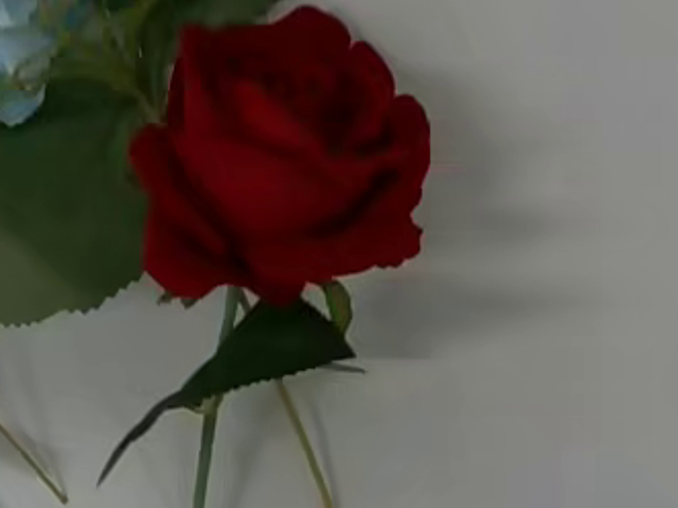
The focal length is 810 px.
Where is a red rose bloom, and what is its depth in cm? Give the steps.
Position in the image: (281, 158)
Edge pixels: (138, 175), (428, 137)
Apparent size = sqrt((428 - 138)^2 + (175 - 137)^2) = 292 px
True size ≈ 8.0 cm
Distance = focal length * true size / apparent size = 810 * 8.0 / 292 = 22.2 cm
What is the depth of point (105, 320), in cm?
35.2
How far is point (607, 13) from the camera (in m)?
0.211
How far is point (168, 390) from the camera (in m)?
0.354
